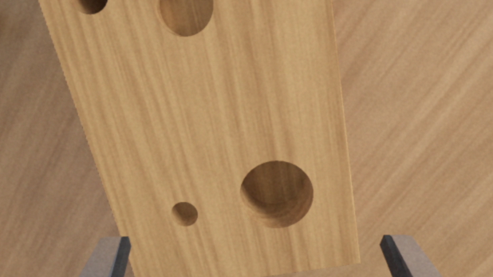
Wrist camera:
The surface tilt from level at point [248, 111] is 0°.
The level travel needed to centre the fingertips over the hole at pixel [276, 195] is 14mm.
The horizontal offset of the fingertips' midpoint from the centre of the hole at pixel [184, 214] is 42mm.
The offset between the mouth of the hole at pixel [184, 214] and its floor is 11mm.
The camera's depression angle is 75°.
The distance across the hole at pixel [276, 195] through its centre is 37mm.
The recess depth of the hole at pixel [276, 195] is 30mm.
